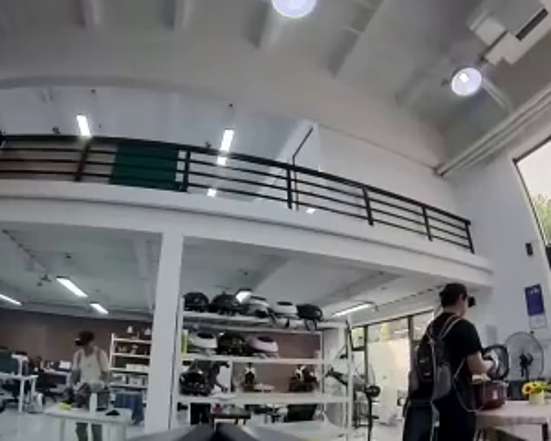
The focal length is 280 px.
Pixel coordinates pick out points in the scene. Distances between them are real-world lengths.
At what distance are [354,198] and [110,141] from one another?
3.19 metres

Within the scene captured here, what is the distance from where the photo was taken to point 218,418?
293.0 centimetres

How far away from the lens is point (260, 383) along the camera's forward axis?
554.6cm

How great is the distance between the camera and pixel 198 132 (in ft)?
16.23

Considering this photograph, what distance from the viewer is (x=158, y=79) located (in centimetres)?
368.6

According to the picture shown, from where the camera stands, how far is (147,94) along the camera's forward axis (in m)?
4.20

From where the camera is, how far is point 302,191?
11.993 feet

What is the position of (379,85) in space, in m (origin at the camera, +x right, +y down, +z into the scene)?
(1.823, -2.354, 4.793)

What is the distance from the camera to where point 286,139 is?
534.6 cm

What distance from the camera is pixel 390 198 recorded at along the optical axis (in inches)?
163.68

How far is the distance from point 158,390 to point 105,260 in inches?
89.45

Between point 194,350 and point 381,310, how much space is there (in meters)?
4.11

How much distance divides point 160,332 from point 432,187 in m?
5.07

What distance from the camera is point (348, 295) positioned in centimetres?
476.7

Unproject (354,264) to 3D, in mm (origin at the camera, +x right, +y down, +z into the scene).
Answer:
(970, 510, 3405)

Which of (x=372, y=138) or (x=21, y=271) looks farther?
(x=372, y=138)

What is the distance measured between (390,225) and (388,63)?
8.907 feet

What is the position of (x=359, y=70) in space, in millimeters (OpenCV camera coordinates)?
(1425, -2481, 4565)

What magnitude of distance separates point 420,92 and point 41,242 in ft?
20.96

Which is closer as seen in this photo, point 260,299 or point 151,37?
point 260,299
